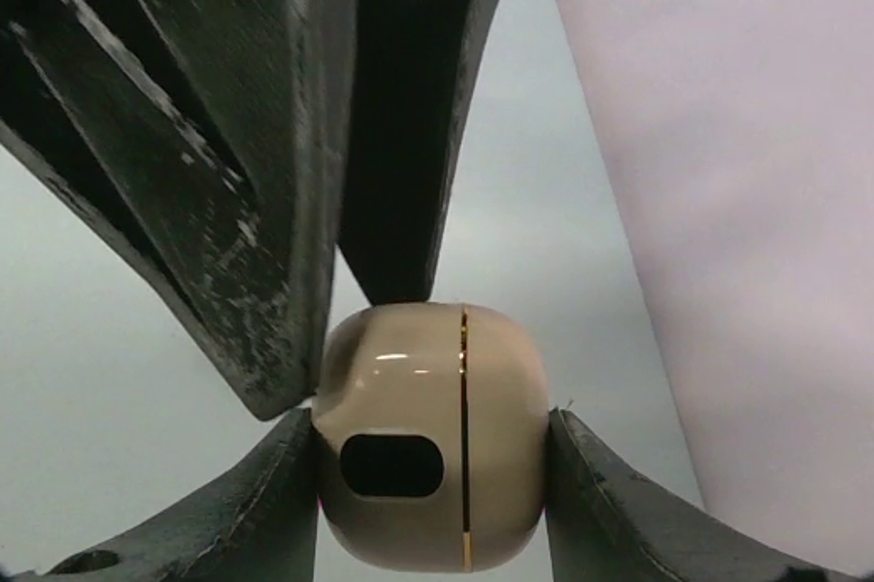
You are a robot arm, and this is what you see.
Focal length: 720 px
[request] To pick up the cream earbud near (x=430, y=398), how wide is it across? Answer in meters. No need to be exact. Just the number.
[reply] 0.04
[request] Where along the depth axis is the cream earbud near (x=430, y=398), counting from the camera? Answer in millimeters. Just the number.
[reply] 127
